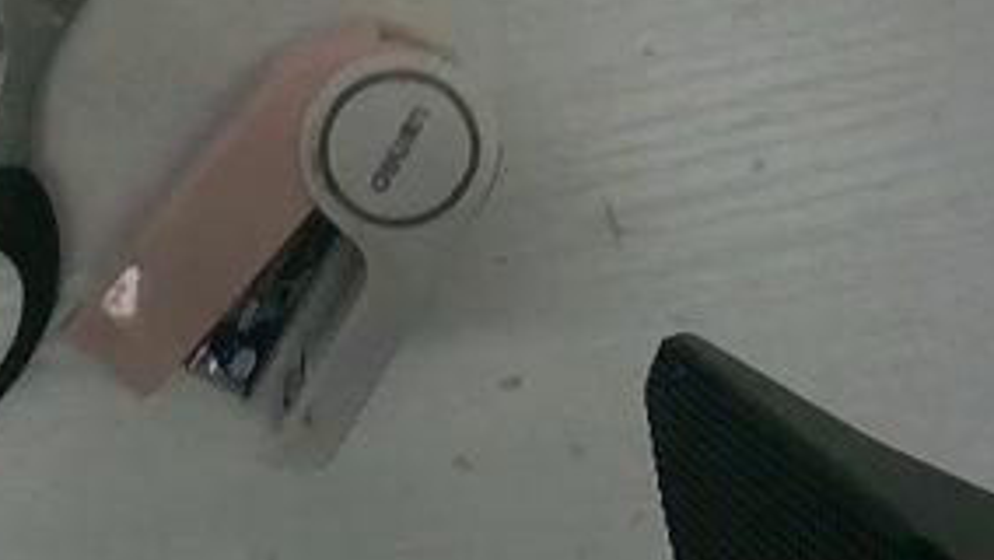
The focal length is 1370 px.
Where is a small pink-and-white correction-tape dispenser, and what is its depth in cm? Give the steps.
Position in the image: (278, 274)
Edges: (193, 161), (426, 305)
Span in the image = √((426 − 193)² + (305 − 161)²) = 274 px
Physical span ≈ 3.8 cm
Depth = focal length × physical span ÷ span in the image = 1370 × 3.8 ÷ 274 = 19.0 cm
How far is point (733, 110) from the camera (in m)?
0.204
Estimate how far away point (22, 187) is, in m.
0.202
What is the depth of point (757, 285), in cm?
21.1
